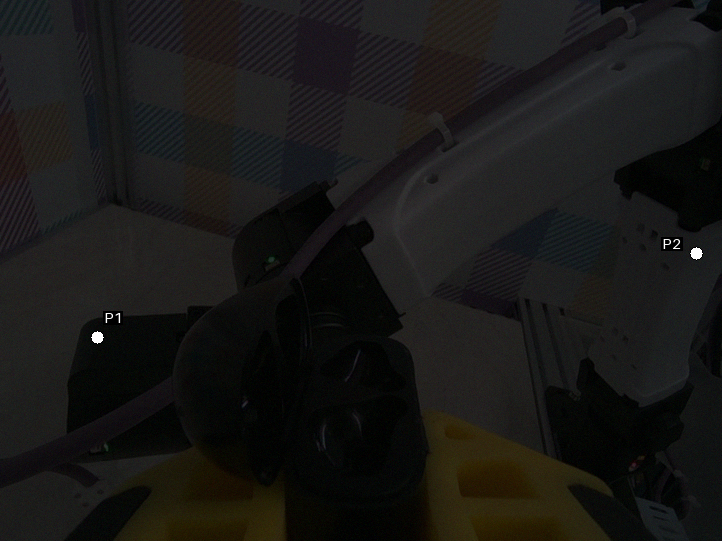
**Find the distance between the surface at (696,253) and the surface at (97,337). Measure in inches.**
13.4

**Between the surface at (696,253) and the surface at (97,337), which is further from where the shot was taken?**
surface at (696,253)

